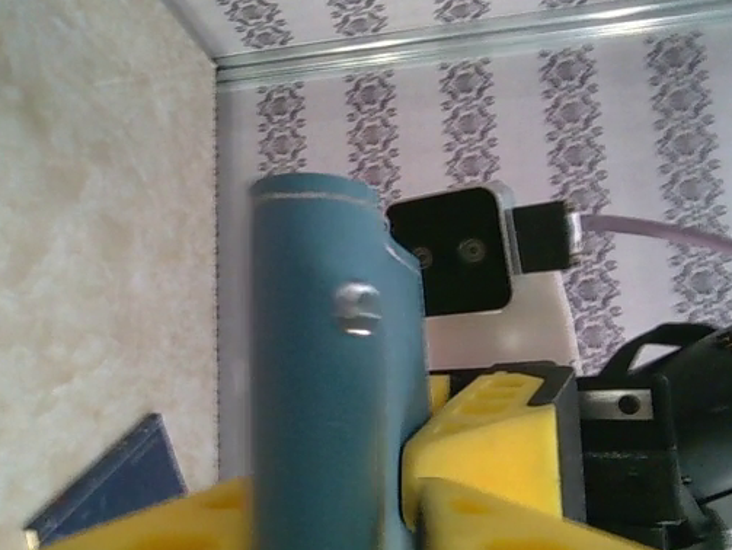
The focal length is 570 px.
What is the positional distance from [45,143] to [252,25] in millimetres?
425

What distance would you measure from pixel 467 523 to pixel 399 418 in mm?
35

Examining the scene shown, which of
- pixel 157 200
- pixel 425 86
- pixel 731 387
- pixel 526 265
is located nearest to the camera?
pixel 526 265

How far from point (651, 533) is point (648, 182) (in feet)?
2.24

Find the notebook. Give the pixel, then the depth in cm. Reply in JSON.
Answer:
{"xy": [325, 377], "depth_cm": 7.2}

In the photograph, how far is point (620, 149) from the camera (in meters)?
0.76

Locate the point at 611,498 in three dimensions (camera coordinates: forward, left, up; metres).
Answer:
(0.165, -0.071, -0.065)

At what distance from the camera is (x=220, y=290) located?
810 millimetres

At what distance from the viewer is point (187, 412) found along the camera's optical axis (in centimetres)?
62.8

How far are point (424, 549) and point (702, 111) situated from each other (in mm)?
834

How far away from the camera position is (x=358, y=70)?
838 mm

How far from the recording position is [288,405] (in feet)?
0.23

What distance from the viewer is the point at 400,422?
0.11 m

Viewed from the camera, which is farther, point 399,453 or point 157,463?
point 157,463

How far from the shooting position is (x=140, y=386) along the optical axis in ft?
1.76

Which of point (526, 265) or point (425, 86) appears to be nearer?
point (526, 265)

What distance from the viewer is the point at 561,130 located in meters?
0.78

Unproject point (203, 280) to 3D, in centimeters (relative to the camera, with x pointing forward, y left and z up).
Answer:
(69.6, 20.0, -0.7)
